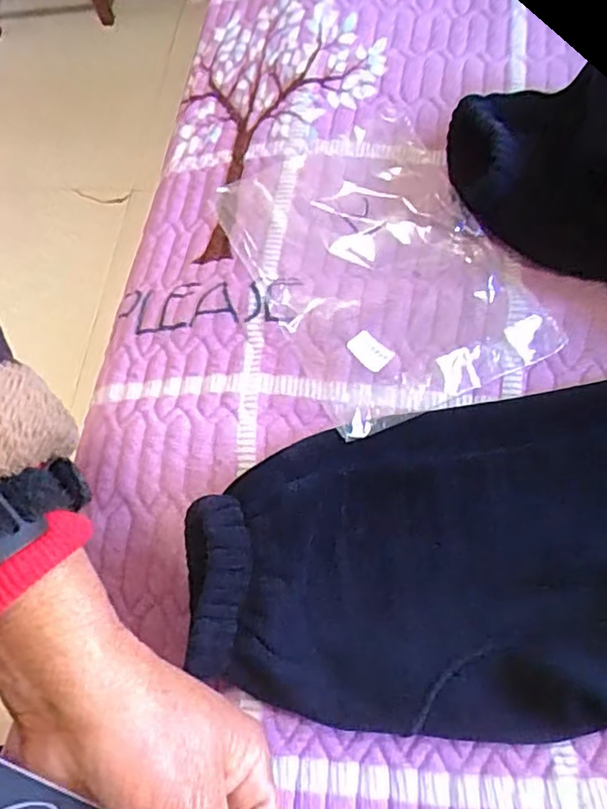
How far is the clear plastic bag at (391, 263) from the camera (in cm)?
45.4
